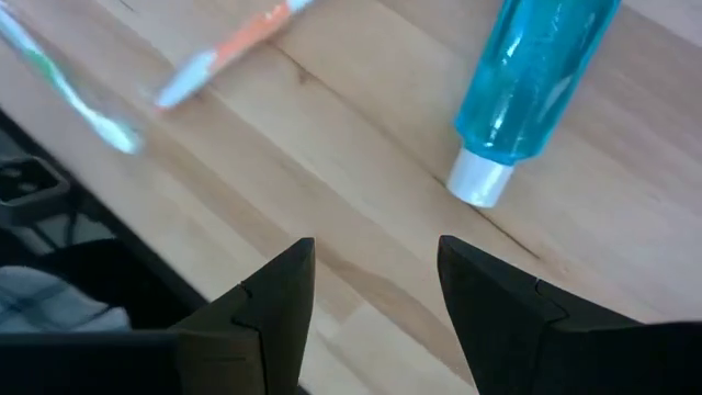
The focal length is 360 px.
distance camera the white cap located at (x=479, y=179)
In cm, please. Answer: about 14.6 cm
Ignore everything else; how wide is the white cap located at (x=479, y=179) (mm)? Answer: about 21 mm
